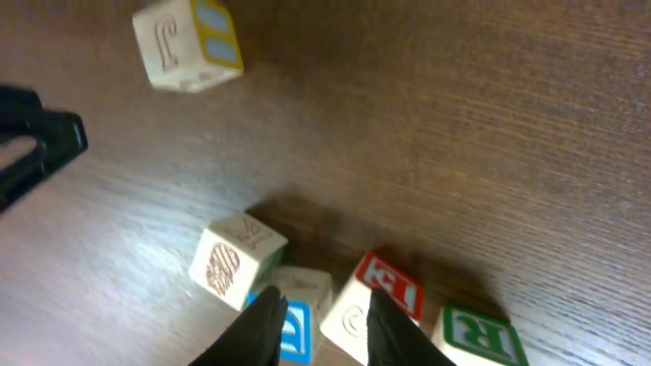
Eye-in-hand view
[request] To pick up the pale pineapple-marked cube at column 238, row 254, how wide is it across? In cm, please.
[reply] 3.3
